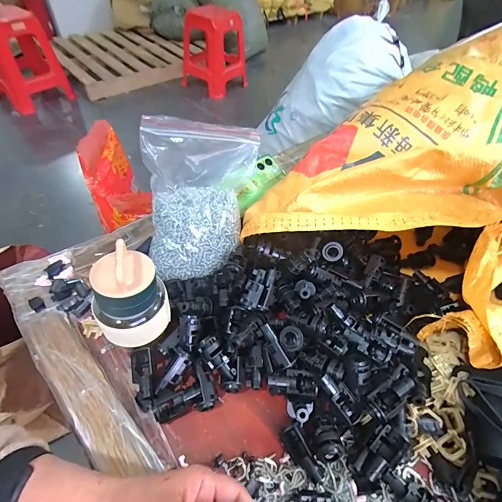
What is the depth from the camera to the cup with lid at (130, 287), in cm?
32.5
